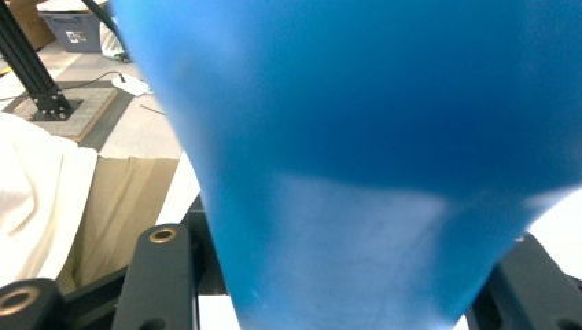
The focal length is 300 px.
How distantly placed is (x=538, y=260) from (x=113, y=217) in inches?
13.91

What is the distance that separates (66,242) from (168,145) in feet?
3.388

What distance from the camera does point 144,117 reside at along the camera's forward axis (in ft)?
4.530

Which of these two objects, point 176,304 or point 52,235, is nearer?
point 176,304

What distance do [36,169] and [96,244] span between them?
9.2 cm

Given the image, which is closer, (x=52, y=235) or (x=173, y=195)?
(x=173, y=195)

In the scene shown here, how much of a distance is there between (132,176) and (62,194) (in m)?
0.071

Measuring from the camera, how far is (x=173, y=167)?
0.382 meters

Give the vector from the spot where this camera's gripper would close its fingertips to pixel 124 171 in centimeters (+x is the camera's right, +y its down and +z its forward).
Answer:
(-20.6, -0.1, 24.0)

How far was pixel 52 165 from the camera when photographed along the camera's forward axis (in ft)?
0.997

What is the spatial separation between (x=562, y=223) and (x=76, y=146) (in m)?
0.470

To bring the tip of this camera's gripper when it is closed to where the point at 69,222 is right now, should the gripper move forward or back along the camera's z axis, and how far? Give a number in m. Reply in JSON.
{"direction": "forward", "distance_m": 0.171}

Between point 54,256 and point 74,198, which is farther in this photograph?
point 74,198

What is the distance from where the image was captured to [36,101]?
1309 millimetres

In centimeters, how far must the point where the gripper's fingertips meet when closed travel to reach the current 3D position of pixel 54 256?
27.1

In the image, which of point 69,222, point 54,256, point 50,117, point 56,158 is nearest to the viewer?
point 54,256

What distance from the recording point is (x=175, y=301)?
0.056 m

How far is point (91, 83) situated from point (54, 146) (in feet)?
5.060

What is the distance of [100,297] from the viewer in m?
0.070

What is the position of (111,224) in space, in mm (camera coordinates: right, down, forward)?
(-190, 63, 315)

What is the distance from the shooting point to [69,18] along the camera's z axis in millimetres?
1733

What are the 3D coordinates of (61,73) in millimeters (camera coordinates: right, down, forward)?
(-1292, -518, 1667)

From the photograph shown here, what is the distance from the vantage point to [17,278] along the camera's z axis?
0.729ft

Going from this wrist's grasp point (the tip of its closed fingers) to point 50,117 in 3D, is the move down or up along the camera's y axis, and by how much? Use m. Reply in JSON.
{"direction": "up", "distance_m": 0.226}

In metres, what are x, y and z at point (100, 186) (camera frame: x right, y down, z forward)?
(-0.209, 0.023, 0.328)

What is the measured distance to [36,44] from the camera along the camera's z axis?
1.889 meters

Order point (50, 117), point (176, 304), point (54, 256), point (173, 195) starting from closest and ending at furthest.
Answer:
point (176, 304) < point (173, 195) < point (54, 256) < point (50, 117)
